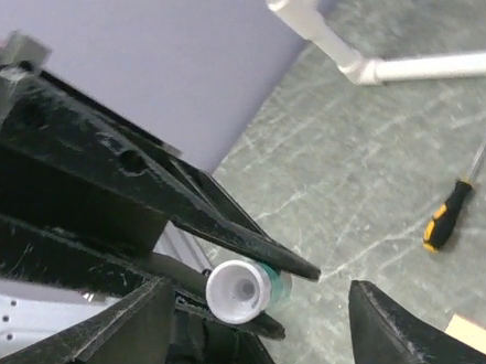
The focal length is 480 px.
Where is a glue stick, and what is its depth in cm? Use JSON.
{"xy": [247, 289], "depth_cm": 16.4}
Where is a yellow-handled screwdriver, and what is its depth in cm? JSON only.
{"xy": [442, 223], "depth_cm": 51.0}
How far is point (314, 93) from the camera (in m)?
0.724
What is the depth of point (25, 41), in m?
0.151
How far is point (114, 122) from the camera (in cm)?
17.1
